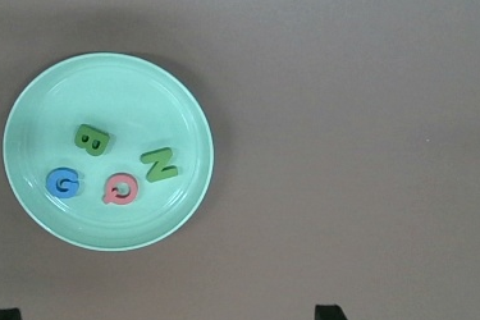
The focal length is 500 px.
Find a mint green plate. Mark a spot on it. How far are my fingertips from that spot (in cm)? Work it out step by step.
Where the fingertips would meet: pixel (168, 315), depth ≈ 16.4 cm
Mint green plate: pixel (123, 95), depth ≈ 47.3 cm
Ahead = object depth − fingertip depth = 47.3 − 16.4 = 30.9 cm
Right of the fingertips ≈ -6.3 cm
Down from the fingertips ≈ -9.8 cm
Distance = √(ahead² + right² + down²) = √(30.9² + (-6.3)² + (-9.8)²) = 33.0 cm
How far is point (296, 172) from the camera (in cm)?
50.5
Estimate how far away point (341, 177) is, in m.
0.51
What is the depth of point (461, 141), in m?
0.50
